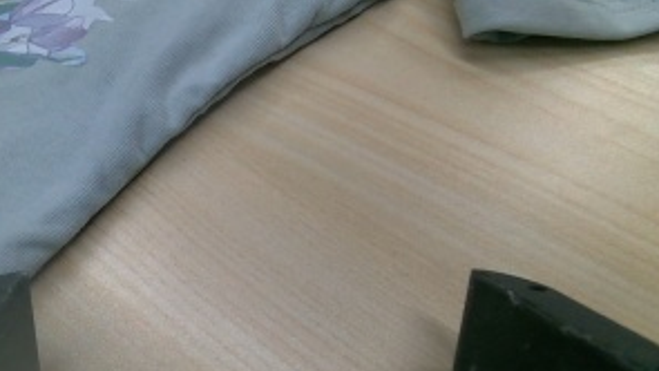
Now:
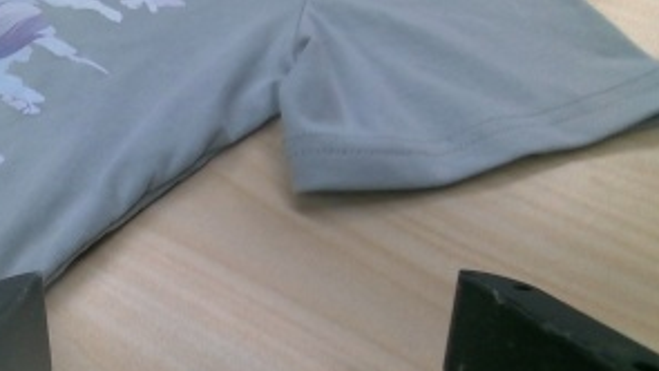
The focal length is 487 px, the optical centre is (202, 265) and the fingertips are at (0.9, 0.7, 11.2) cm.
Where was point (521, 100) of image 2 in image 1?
out of view
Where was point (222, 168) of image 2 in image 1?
[378, 19]
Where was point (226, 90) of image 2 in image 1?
out of view
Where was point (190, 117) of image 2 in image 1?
out of view
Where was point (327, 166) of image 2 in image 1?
[507, 4]
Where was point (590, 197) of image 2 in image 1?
out of view
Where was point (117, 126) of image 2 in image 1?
out of view
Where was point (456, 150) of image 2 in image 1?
[634, 7]
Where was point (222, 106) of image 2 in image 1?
out of view
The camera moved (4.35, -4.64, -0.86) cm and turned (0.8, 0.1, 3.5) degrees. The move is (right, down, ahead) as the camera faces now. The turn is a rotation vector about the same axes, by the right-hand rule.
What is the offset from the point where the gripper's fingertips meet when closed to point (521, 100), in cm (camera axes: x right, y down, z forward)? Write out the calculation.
Same point in image 1: out of view, so can't triangulate
Estimated depth ≈ 17.1 cm
Right of the camera = (x - centre x) × depth / focal length = (521 - 202) × 17.1 / 487 = 11.2 cm
Down from the camera = (y - centre y) × depth / focal length = (100 - 265) × 17.1 / 487 = -5.8 cm
From the fingertips = (right, down, depth) - fingertips = (11.2, -5.8, 17.1) - (0.9, 0.7, 11.2) = (10.3, -6.5, 5.9) cm
Between the fingers? no
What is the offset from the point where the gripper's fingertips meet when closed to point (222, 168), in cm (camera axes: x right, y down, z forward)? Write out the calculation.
Same point in image 1: (378, 19)
Lens distortion: small
Corrected for the turn = (378, 19) rotated by (-0.8, -0.1, -3.5) degrees = (361, 17)
Parallax in y = 17 - 168 = -151 px
Pixels from centre = 17 - 265 = -248 px
Depth = (focal length × move down - pixels from centre × move ahead) / parallax = (487 × (-4.64) - (-248) × (-0.86)) / (-151) = (-2259.68 - 213.28) / (-151) = -2472.96 / (-151) = 16.4 cm
Right of the camera = (x - centre x) × depth / focal length = (222 - 202) × 16.4 / 487 = 0.7 cm
Down from the camera = (y - centre y) × depth / focal length = (168 - 265) × 16.4 / 487 = -3.3 cm
From the fingertips = (right, down, depth) - fingertips = (0.7, -3.3, 16.4) - (0.9, 0.7, 11.2) = (-0.2, -4.0, 5.2) cm
Between the fingers? no
